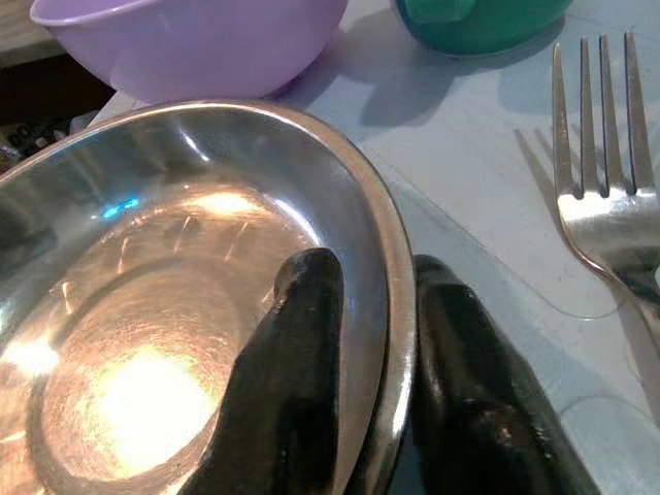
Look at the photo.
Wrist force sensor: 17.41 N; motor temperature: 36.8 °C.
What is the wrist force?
The wrist force reads 17.41 N.
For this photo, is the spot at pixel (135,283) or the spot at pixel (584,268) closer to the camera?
the spot at pixel (584,268)
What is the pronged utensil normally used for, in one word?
Eating.
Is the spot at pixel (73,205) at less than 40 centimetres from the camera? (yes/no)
yes
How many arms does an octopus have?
An octopus has eight arms.
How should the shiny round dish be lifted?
Grip its rim firmly and keep it level so it doesn't slip or tip.
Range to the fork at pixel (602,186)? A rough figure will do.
12 centimetres
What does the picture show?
A dark two-fingered gripper is at the rim of a shiny metal dish on a light surface, with a purple bowl, a green container and a fork nearby.
